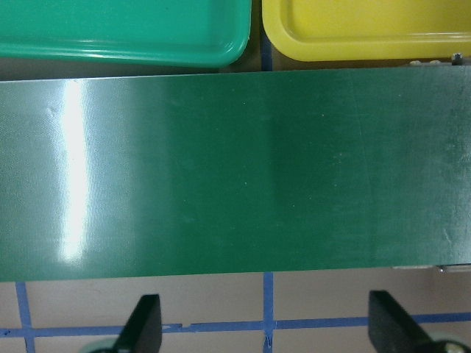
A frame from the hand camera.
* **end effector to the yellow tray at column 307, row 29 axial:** 6.2 inches
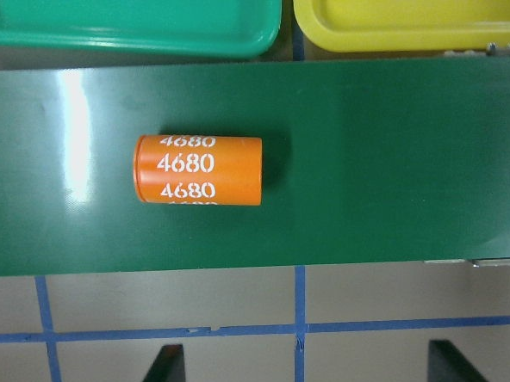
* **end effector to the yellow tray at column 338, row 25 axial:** 7.6 inches
